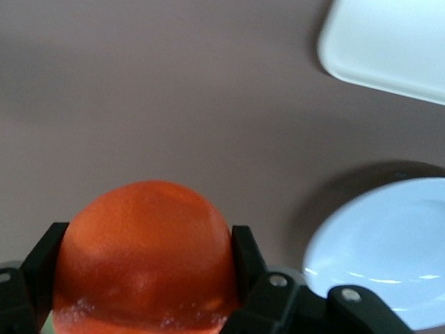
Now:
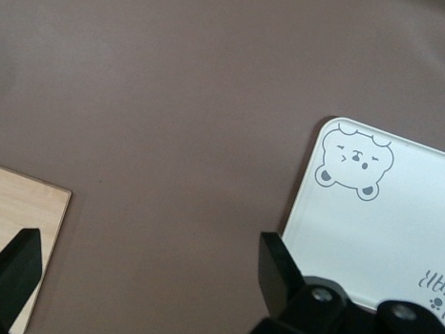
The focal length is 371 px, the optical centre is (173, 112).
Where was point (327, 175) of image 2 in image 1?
out of view
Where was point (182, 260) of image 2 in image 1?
[162, 63]
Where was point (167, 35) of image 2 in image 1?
out of view
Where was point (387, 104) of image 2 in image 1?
out of view
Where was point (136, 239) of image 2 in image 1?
[80, 36]
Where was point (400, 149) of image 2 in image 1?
out of view
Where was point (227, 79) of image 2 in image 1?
out of view
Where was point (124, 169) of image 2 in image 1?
out of view
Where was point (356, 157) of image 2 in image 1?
out of view
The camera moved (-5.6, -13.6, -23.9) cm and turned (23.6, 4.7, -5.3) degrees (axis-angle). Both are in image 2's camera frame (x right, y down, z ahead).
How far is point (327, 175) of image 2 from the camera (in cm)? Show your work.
Same point in image 1: out of view, so can't triangulate
Depth by eye ≈ 57.2 cm
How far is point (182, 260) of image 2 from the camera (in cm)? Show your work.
Same point in image 1: (162, 63)
Lens distortion: small
With the camera's turn undone = (162, 63) rotated by (-23.6, -4.7, 5.3) degrees = (128, 217)
Shift in x = 128 - 182 = -54 px
Pixels from centre = 128 - 173 = -45 px
Depth = (focal length * move right - pixels from centre * move ahead) / shift = (371 * (-5.6) - (-45) * (-23.9)) / (-54) = (-2077.6 - 1075.5) / (-54) = -3153.1 / (-54) = 58.4 cm
